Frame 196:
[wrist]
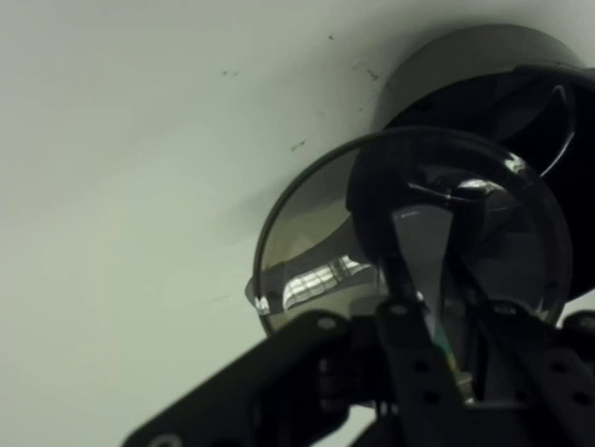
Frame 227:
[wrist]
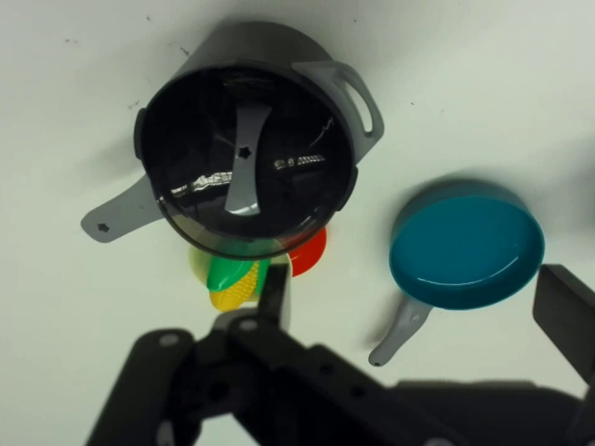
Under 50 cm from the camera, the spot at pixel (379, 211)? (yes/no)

Yes

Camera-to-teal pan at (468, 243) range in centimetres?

Approximately 35.4 cm.

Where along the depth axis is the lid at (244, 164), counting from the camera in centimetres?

The lid at (244, 164) sits about 24.7 cm away.

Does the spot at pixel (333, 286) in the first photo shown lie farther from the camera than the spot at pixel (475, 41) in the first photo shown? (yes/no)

No

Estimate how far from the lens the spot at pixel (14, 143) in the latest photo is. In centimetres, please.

It's 36.6 cm away.

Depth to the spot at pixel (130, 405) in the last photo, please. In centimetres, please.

Close to 9.0 cm.

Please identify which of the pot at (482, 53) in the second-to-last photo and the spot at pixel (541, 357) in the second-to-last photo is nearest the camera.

Closer: the spot at pixel (541, 357) in the second-to-last photo

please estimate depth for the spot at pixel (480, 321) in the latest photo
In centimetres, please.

40.8 cm or so.

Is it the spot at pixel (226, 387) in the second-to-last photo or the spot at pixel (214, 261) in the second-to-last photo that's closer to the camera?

The nearer one is the spot at pixel (226, 387) in the second-to-last photo.

